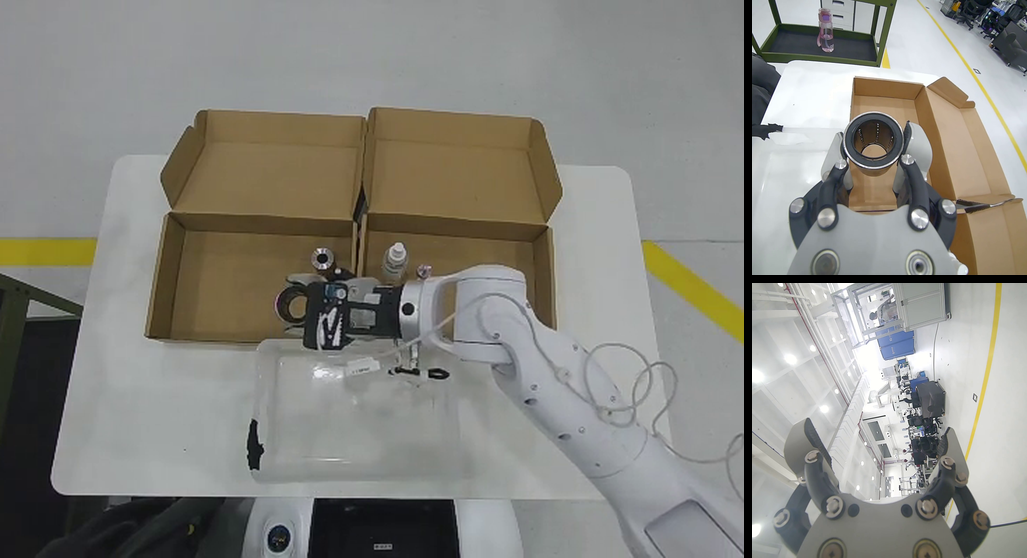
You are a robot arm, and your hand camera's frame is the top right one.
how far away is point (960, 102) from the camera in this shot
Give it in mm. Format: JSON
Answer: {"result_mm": 464}
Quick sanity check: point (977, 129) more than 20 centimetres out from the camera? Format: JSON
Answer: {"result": true}
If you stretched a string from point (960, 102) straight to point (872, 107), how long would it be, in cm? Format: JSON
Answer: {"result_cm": 32.7}
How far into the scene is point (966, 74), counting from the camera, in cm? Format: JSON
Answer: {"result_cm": 184.7}
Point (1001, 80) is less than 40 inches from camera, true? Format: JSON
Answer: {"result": false}
